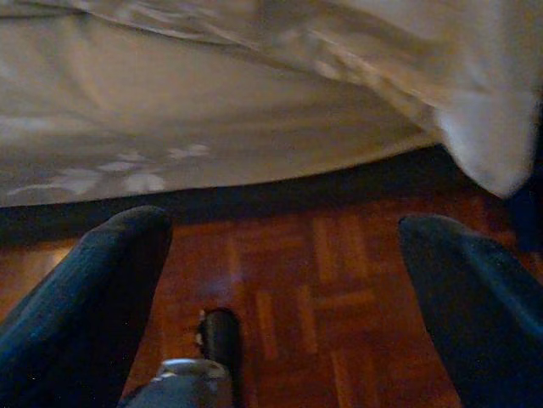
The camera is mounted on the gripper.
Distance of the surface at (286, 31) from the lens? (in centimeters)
Approximately 18.0 cm

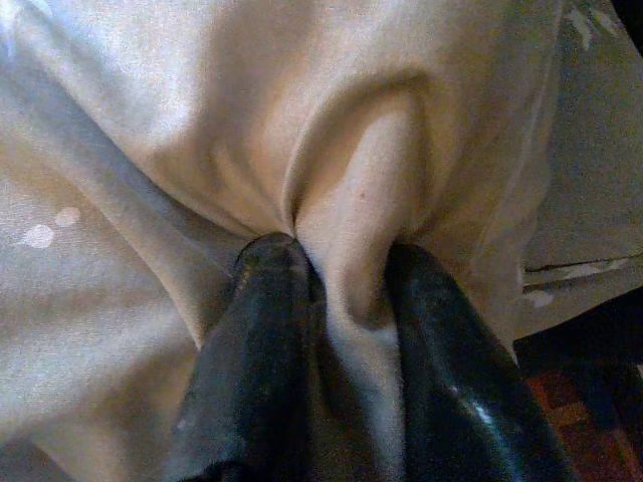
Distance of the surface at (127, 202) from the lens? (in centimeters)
Approximately 8.1 cm

